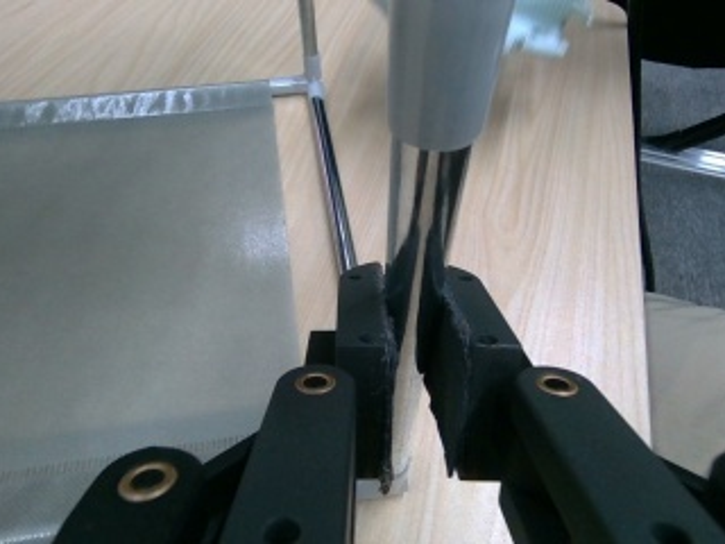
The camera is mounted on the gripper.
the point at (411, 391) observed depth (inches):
4.1
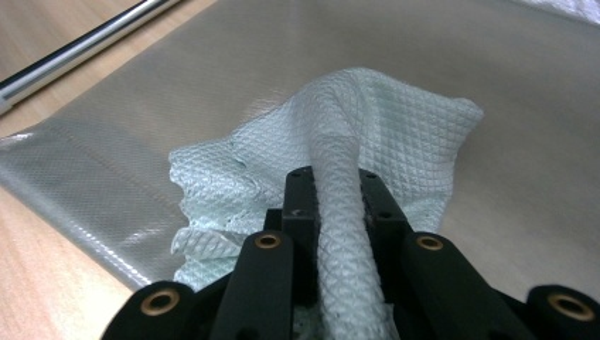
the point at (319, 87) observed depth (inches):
3.8
